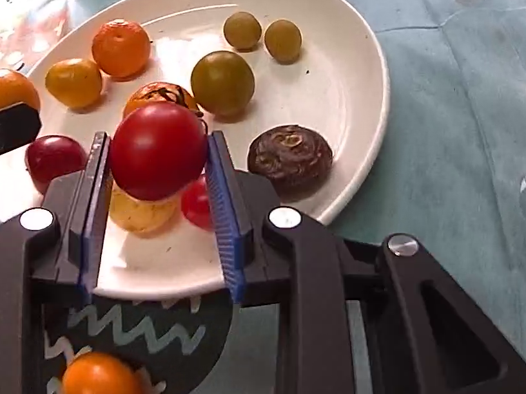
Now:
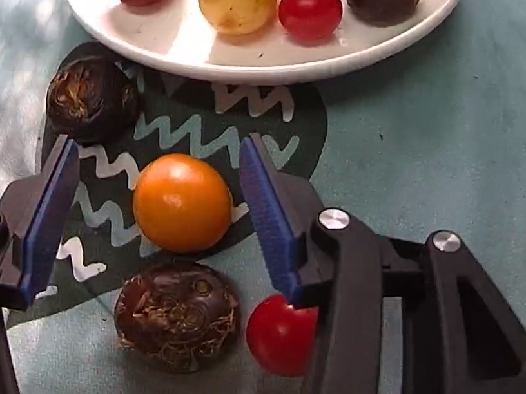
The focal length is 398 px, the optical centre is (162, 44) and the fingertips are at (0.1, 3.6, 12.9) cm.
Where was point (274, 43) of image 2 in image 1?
[182, 231]
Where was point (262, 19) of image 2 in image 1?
[165, 216]
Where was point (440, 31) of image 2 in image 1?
[361, 191]
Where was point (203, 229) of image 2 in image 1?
out of view
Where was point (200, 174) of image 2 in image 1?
[111, 373]
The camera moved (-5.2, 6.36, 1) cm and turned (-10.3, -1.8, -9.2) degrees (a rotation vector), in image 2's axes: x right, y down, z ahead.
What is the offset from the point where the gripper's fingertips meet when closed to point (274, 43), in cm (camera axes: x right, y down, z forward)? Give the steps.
Same point in image 1: (182, 231)
Lens distortion: too large to triangulate
Depth ≈ 19.1 cm
Right of the camera = (x − centre x) × depth ÷ focal length = (274 − 162) × 19.1 ÷ 398 = 5.4 cm
Down from the camera = (y − centre y) × depth ÷ focal length = (43 − 44) × 19.1 ÷ 398 = 0.0 cm
From the fingertips = (right, down, depth) − fingertips = (5.4, 0.0, 19.1) − (0.1, 3.6, 12.9) = (5.3, -3.6, 6.2) cm
Between the fingers? no
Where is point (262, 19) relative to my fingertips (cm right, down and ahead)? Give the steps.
Same point in image 1: (165, 216)
Lens distortion: too large to triangulate
Depth ≈ 18.5 cm
Right of the camera ≈ 4.8 cm
Down from the camera ≈ -1.2 cm
From the fingertips = (right, down, depth) − fingertips = (4.8, -1.2, 18.5) − (0.1, 3.6, 12.9) = (4.7, -4.8, 5.6) cm
Between the fingers? no
